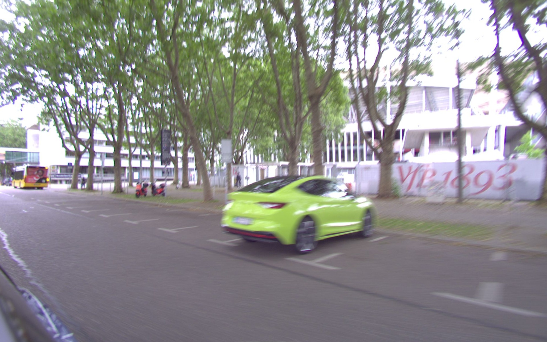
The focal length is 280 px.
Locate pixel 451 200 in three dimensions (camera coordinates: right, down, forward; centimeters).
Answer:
(1056, 172, 1647)

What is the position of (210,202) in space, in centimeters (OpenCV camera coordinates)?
(-341, 183, 1661)

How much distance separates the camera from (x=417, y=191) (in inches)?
831

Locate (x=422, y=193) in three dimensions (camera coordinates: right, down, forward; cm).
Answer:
(1125, 170, 2090)

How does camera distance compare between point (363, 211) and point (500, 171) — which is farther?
point (500, 171)

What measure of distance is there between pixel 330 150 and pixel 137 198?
60.0m

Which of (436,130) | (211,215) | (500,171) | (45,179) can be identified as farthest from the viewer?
(436,130)

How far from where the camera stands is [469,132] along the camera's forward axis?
2144 inches

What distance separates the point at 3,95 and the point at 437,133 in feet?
233

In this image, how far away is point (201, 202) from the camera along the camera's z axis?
55.9ft

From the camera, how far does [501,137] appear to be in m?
60.8

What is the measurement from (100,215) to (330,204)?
1063cm

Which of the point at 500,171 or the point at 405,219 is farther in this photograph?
the point at 500,171

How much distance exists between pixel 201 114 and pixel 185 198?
8046 millimetres

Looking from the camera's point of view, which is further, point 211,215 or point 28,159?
point 28,159

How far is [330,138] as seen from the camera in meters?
61.4

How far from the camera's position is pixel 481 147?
2431 inches

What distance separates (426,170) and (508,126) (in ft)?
190

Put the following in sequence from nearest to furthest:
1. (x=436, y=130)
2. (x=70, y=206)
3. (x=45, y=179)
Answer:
(x=70, y=206) < (x=45, y=179) < (x=436, y=130)

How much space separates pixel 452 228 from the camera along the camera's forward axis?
8.89 metres

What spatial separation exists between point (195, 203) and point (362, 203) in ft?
39.7

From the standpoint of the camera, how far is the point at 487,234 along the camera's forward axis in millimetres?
7955

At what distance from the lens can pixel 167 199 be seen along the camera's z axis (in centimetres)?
2132
